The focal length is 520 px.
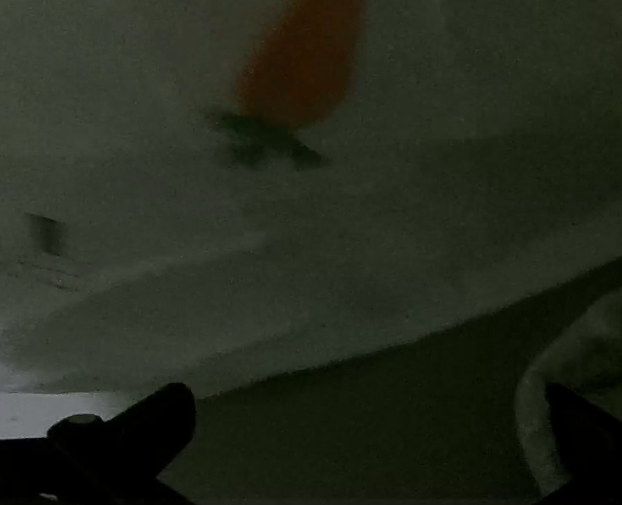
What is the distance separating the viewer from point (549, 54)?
0.416 ft

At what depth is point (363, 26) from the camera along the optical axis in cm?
12.5

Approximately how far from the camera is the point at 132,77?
5.40 inches

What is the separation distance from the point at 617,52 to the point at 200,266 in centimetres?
15.9

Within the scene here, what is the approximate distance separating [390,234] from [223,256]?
60 mm

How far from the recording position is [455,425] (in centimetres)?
19.3

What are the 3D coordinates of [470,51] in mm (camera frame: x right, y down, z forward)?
(42, -55, 128)

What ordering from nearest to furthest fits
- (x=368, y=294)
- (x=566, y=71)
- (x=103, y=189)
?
(x=566, y=71), (x=103, y=189), (x=368, y=294)

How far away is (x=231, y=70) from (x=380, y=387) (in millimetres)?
157

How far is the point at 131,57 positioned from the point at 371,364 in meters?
0.175

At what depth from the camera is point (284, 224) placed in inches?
6.86

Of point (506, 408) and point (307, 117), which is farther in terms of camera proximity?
point (506, 408)

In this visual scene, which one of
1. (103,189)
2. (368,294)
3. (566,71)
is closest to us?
(566,71)

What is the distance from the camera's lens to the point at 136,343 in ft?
0.763

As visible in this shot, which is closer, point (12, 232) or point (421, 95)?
point (421, 95)

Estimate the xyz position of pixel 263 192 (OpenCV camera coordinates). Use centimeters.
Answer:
(-1.5, -1.9, 16.4)

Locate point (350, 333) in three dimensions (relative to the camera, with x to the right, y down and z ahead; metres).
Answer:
(0.017, 0.035, 0.225)

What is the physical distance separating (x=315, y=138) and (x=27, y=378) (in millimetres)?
244

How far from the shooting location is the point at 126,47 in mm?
131

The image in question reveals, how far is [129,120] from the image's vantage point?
0.146 meters

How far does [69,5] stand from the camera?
125mm

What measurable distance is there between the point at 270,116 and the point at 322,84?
0.71 inches

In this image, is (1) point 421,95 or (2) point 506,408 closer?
(1) point 421,95
